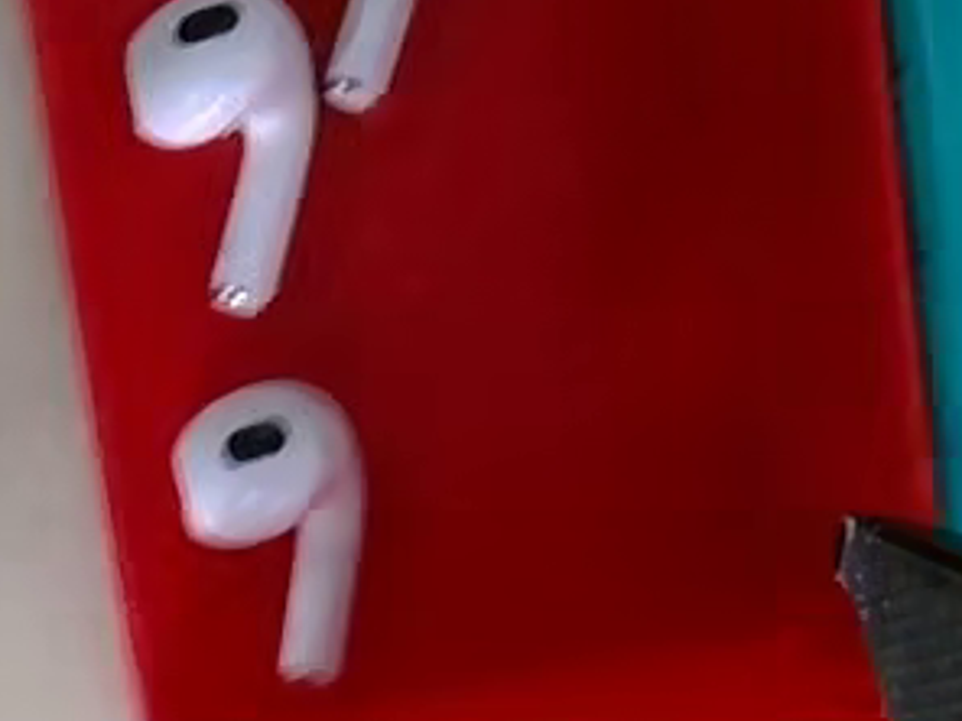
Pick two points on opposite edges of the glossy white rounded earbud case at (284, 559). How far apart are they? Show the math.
Physical size ≈ 3.0 cm
Opposite edges: (252, 388), (307, 679)
Size in the image = √((307 − 252)² + (679 − 388)²) = 296 px
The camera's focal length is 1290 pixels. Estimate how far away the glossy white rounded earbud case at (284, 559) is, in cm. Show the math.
Distance from the camera = focal length × physical size / size in the image = 1290 × 3.0 / 296 = 13.1 cm
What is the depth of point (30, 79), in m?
0.142
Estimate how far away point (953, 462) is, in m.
0.130
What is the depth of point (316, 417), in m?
0.130
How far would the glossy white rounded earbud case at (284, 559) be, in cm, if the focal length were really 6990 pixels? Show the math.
Distance from the camera = focal length × physical size / size in the image = 6990 × 3.0 / 296 = 70.8 cm
